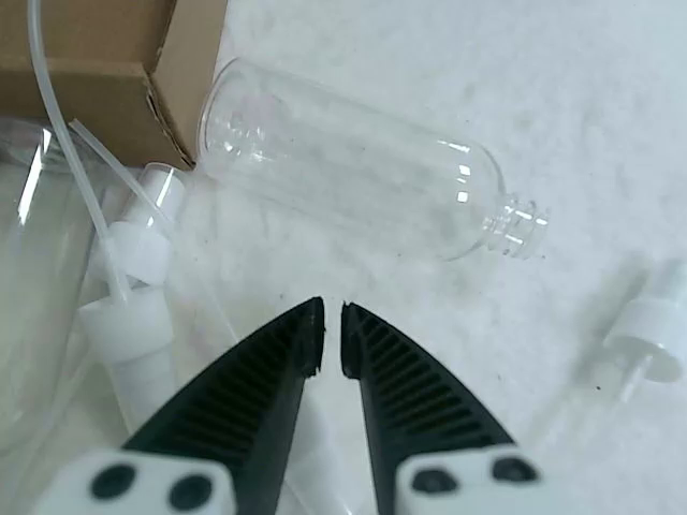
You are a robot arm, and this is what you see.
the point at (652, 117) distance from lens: 0.204 m
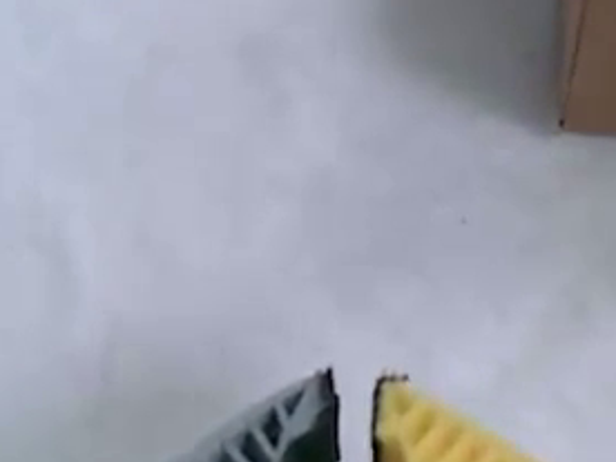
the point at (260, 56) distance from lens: 0.193 m
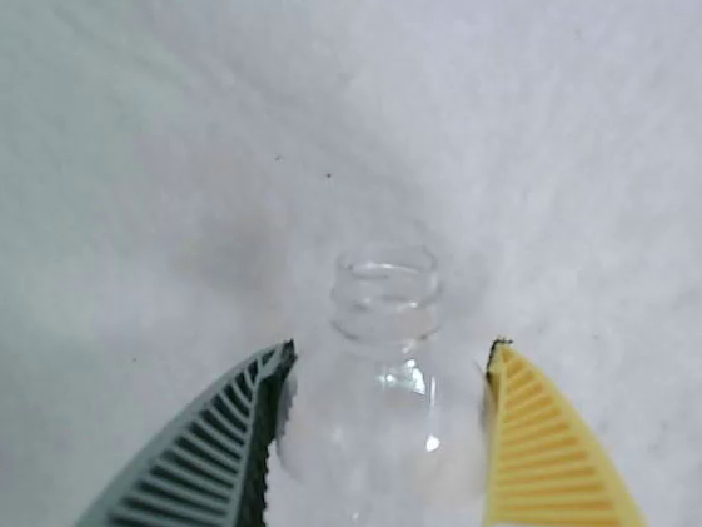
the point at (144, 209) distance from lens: 0.136 m
